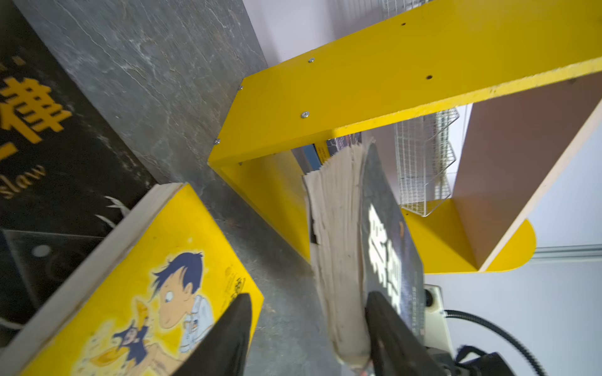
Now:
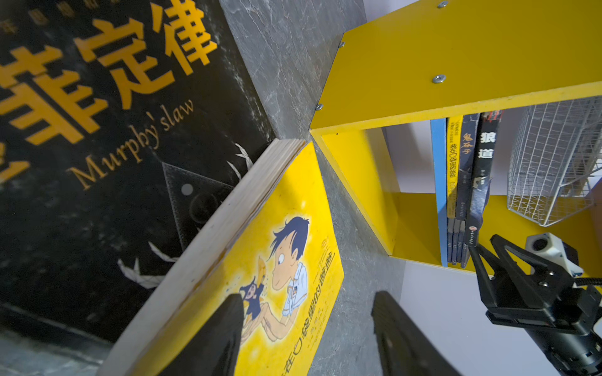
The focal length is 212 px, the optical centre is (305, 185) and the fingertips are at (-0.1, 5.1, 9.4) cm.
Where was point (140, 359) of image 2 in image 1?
out of view
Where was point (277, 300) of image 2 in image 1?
[170, 338]
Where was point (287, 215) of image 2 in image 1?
[169, 254]
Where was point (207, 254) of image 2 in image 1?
[62, 310]
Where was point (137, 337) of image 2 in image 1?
out of view
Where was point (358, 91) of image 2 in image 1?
[250, 128]
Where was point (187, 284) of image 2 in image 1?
[34, 344]
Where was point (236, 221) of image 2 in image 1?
[98, 271]
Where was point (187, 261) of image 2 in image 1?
[38, 322]
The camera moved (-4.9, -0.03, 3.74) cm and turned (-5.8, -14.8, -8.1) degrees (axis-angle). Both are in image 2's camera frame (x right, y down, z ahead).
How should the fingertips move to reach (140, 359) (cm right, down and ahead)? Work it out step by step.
Match in image 1: out of view, so can't triangulate
Depth by eye: about 8.0 cm
Right of the camera: about -6.2 cm
Down from the camera: about 6.1 cm
Offset = (right, down, depth) - fingertips = (-6.2, 6.1, 8.0) - (-0.1, 5.1, 9.4) = (-6.1, 1.0, -1.4) cm
If I closed now, would that point be between the fingertips? no
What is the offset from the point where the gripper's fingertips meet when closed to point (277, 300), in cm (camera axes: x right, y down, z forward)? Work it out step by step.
Match in image 1: (170, 338)
Lens distortion: small
With the camera's turn undone = (170, 338) rotated by (5.8, 14.8, 8.1) degrees = (228, 279)
Shift in x = 228 - 277 = -49 px
Pixels from centre = 228 - 305 = -77 px
Depth = (focal length * move right - pixels from centre * move ahead) / shift = (212 * (-4.9) - (-77) * 3.74) / (-49) = (-1038.8 - (-287.98)) / (-49) = -750.82 / (-49) = 15.3 cm
Right of the camera: about -2.0 cm
Down from the camera: about 7.8 cm
Offset = (right, down, depth) - fingertips = (-2.0, 7.8, 15.3) - (-0.1, 5.1, 9.4) = (-1.9, 2.7, 5.9) cm
If I closed now, would that point be between the fingertips? no
